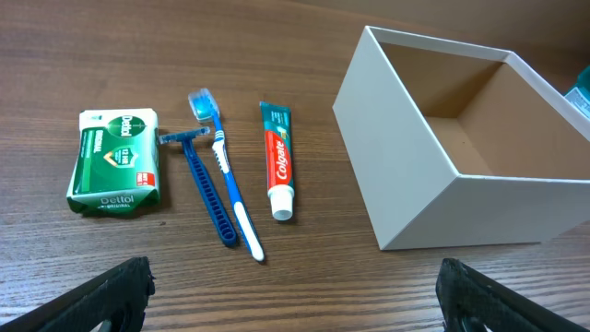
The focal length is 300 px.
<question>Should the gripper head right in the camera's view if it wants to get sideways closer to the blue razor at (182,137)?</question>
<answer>No.</answer>
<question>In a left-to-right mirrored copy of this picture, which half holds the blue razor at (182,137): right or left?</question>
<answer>Right.</answer>
